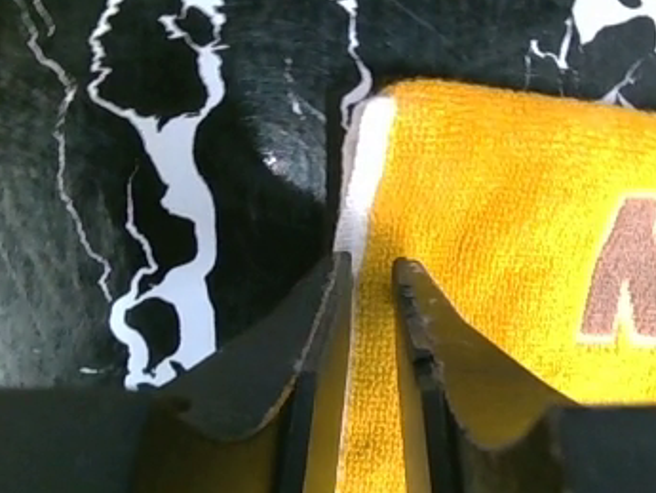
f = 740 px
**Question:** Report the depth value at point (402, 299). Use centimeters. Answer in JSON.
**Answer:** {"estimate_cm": 12.9}

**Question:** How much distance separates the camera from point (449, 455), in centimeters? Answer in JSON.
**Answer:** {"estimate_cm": 7.1}

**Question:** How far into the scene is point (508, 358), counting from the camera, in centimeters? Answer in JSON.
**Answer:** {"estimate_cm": 9.3}

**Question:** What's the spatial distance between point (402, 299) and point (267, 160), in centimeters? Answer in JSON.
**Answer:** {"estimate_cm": 3.9}

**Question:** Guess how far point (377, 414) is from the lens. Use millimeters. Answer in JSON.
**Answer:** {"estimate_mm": 158}

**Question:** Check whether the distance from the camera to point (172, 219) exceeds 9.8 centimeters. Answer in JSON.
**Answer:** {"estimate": true}

